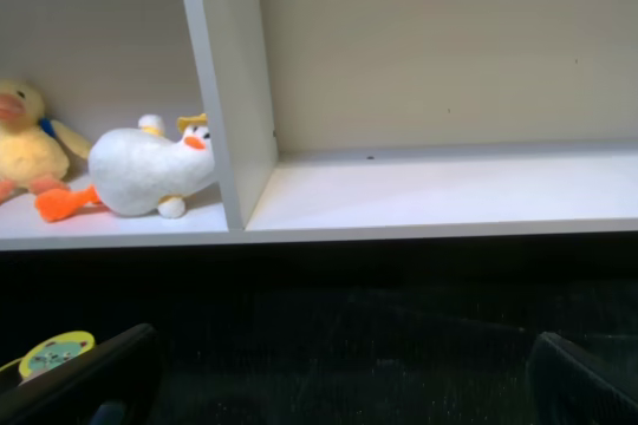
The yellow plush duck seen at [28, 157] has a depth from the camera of 38.3 cm.
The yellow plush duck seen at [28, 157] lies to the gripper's left.
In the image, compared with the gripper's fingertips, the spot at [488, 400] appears lower.
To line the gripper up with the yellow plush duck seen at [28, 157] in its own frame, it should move 32.1 cm to the left and 5.6 cm down.
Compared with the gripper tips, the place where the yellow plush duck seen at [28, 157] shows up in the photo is higher.
